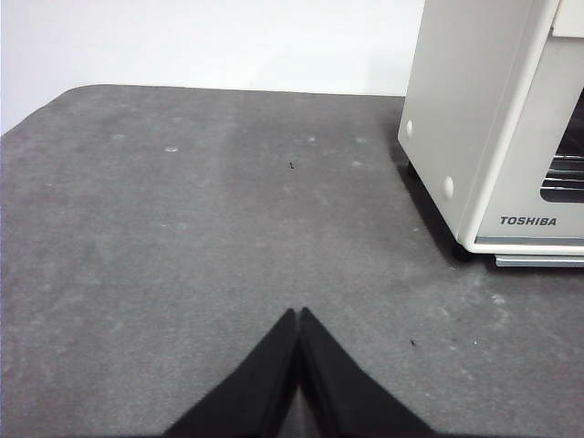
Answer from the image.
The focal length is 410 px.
**Checking: how far is pixel (139, 177) from pixel (471, 226)? In cm, please. A rough figure will do.**
32 centimeters.

**Next: pixel (555, 307) or pixel (310, 33), which is closer to the camera?**
Pixel (555, 307).

**How far into the scene is pixel (540, 339), counting from the camera? In cm, please. A rough figure will do.**
28 centimeters.

**Pixel (78, 67) further away than pixel (359, 167)? (Y/N)**
Y.

**Along the viewing direction, how far away is pixel (471, 226)? In cm, please. A rough figure will do.**
30 centimeters.

**Compute the depth of pixel (139, 177) in camera coordinates. In cm, please. A rough figure will do.**
43 centimeters.

**What distance separates pixel (310, 33) from pixel (359, 167)? In cm, please. A rough figure will do.**
30 centimeters.

**Now find how far pixel (540, 339) is from pixel (78, 67). In cm, please. A rough figure will do.**
73 centimeters.

